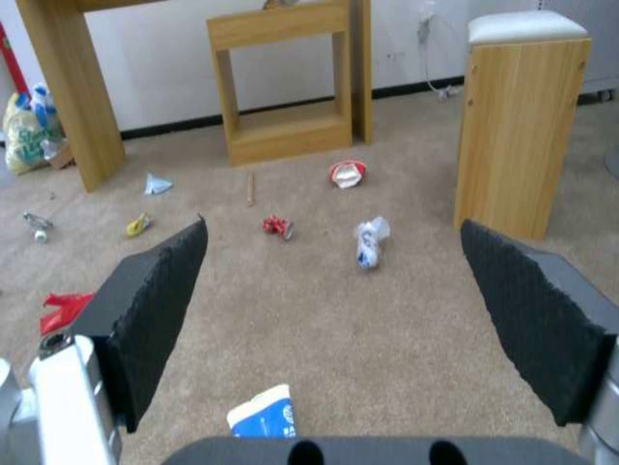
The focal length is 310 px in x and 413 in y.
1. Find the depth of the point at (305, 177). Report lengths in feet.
4.3 feet
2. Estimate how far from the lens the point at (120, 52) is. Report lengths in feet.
6.0 feet
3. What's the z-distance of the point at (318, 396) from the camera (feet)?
2.0 feet
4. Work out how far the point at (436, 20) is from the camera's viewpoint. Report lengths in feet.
6.2 feet
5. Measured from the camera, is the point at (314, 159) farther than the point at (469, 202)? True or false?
true
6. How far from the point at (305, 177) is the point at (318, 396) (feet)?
2.7 feet
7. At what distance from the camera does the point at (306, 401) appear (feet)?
2.0 feet
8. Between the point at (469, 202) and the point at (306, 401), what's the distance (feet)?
2.1 feet
